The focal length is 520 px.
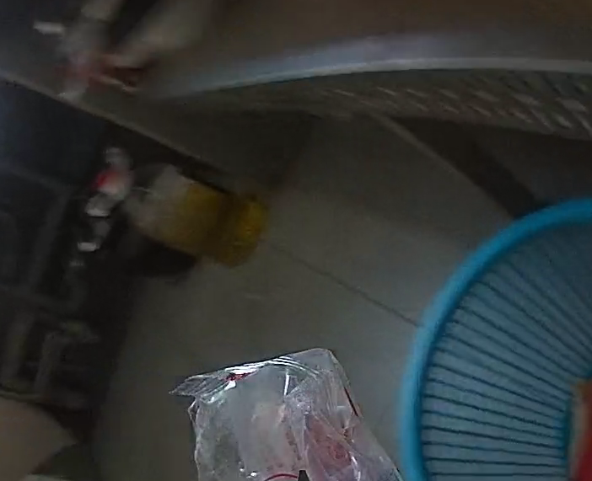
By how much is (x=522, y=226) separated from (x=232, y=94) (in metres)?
0.305

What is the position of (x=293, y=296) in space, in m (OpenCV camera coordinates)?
(-0.005, 0.096, 0.899)

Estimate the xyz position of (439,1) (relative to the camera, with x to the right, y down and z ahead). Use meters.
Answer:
(0.069, -0.129, 0.245)

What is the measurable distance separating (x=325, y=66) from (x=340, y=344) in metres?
0.515

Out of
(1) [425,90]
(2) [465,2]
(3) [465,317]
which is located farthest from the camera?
(3) [465,317]

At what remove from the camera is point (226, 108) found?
1.955 feet

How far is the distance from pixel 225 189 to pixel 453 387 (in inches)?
31.77

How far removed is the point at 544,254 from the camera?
0.355 meters

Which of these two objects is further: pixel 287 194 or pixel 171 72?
pixel 287 194

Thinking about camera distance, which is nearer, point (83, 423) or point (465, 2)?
point (465, 2)

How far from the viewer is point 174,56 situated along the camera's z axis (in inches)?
29.23

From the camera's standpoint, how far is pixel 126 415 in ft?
4.319

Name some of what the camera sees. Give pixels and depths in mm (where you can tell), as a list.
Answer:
- crumpled clear plastic wrapper [287, 433]
- blue plastic basket [448, 315]: 378 mm

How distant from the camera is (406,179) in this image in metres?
0.783

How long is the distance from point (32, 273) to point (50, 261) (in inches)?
2.59

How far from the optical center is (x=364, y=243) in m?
0.803

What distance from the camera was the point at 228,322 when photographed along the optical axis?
41.05 inches

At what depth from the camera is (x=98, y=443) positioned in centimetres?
144.2
